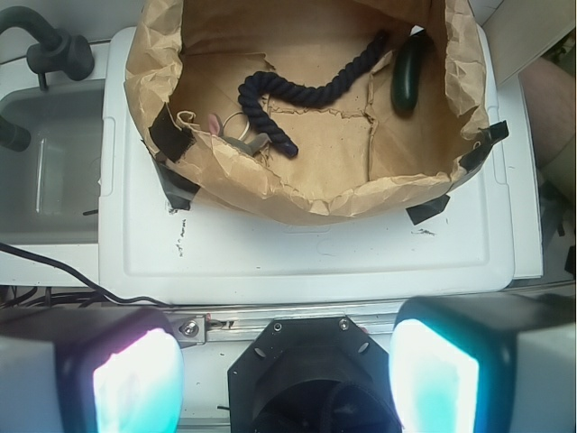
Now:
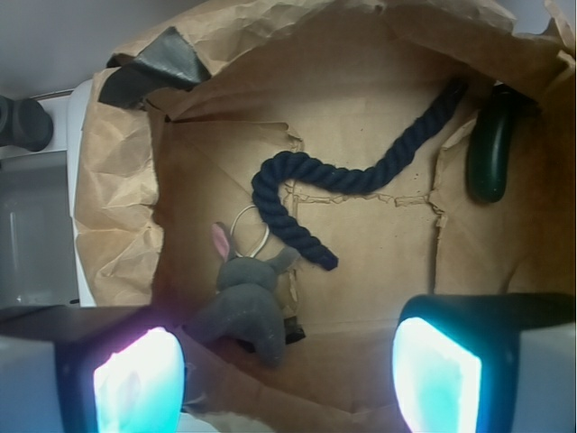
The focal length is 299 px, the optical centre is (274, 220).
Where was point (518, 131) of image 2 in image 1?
[426, 63]
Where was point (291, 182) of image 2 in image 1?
[266, 96]
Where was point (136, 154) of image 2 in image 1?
[172, 20]
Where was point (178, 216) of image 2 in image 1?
hidden
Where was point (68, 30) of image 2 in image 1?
out of view
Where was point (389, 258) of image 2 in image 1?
[337, 154]
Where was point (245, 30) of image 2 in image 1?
out of view
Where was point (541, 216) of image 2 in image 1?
[446, 120]
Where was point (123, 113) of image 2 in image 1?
out of view
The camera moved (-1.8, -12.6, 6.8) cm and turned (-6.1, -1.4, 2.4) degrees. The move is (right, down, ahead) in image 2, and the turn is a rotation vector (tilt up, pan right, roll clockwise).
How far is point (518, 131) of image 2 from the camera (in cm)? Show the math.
Same point in image 1: (426, 63)
Lens distortion: too large to triangulate
Depth by eye ≈ 18.6 cm
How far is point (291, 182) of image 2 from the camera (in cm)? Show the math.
Same point in image 1: (266, 96)
Lens distortion: small
Corrected for the turn = (266, 96) rotated by (6.1, 1.4, -2.4) degrees = (267, 57)
Disparity in y = 57 - 182 = -125 px
Pixels from centre = 57 - 220 = -163 px
Depth = (focal length · move down - pixels from centre · move ahead) / disparity = (299 · (-12.6) - (-163) · 6.8) / (-125) = (-3767.4 - (-1108.4)) / (-125) = -2659 / (-125) = 21.3 cm
